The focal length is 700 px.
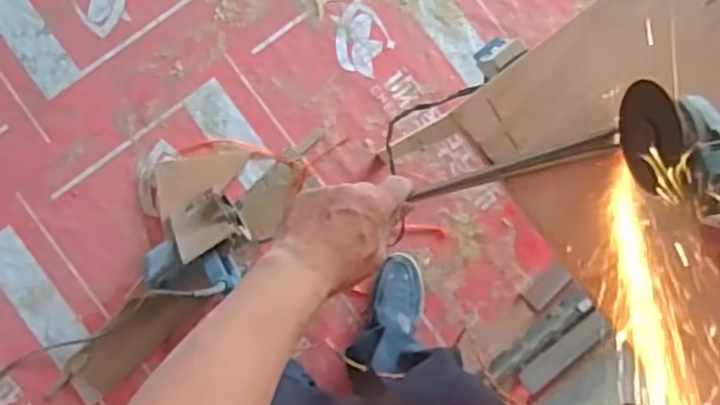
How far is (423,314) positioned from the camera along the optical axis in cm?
147.1

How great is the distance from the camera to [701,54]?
65.7 centimetres

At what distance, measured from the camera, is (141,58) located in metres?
1.38

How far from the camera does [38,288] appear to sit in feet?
4.53

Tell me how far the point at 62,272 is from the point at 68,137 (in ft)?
0.89

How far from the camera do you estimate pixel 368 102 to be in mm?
1450

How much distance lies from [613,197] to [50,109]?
112.4 cm

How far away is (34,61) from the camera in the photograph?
1.36 metres

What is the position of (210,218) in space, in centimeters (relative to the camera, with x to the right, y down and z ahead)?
(-27.8, 2.8, 128.7)

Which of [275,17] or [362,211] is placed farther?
[275,17]

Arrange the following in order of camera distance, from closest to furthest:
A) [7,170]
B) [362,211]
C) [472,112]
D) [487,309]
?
[362,211]
[472,112]
[7,170]
[487,309]

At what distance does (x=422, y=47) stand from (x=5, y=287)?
97.4 centimetres

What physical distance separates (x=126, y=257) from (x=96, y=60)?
402mm

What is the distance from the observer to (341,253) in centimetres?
53.6

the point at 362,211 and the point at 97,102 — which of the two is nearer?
the point at 362,211

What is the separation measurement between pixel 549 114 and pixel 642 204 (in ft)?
0.37

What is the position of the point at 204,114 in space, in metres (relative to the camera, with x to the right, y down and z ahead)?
(-0.320, -0.180, 1.405)

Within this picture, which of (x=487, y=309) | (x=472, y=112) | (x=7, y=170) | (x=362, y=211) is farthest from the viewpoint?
(x=487, y=309)

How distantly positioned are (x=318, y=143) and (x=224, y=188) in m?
0.21

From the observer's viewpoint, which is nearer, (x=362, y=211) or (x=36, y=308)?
(x=362, y=211)

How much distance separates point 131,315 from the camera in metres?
1.40

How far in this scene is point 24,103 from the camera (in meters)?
1.34

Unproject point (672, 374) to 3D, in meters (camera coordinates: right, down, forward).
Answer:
(0.262, 0.144, 0.617)
